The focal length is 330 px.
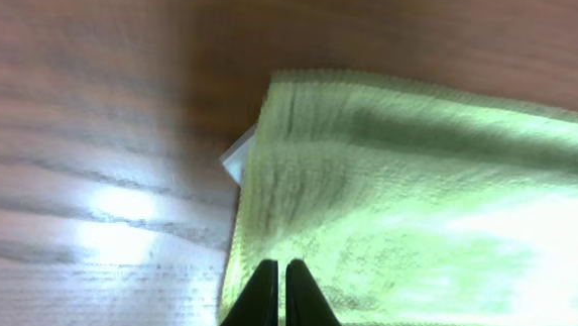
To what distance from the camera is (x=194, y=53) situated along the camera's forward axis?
0.111m

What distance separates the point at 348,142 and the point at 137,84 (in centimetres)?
7.9

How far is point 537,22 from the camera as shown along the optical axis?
0.136 meters

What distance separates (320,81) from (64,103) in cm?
8.9

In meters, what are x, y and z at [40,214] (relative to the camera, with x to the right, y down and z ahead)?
(-0.090, 0.019, 0.115)

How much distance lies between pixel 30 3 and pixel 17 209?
0.069 metres

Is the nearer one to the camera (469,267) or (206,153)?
(206,153)

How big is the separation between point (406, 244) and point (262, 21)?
107mm

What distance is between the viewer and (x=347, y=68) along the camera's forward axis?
124mm

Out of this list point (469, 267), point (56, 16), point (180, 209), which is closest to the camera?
point (56, 16)

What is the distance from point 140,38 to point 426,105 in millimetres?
109

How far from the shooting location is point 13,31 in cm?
9.8

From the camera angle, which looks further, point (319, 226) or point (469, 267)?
point (469, 267)

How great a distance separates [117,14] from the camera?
10.3 centimetres

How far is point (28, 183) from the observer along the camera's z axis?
11.1cm

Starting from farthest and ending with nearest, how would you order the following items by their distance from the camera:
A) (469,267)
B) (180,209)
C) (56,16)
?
(469,267), (180,209), (56,16)

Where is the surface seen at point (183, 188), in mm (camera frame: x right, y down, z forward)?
(-40, 10, 123)

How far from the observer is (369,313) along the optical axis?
5.97 inches

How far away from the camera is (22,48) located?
0.327ft

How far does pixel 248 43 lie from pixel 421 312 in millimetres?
144

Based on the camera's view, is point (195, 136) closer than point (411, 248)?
Yes

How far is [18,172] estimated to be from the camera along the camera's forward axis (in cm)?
10.9

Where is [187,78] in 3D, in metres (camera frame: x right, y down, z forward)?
(-0.036, -0.030, 0.113)
